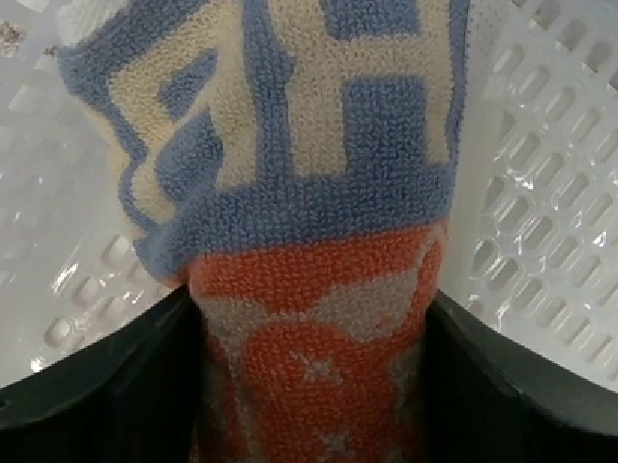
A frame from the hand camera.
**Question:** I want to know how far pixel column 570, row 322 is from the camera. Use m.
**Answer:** Roughly 0.180 m.

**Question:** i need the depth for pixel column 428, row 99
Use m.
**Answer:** It's about 0.104 m away.

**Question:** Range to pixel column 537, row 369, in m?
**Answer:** Somewhere near 0.091 m.

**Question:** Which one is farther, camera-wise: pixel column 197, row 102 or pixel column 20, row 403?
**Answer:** That's pixel column 197, row 102.

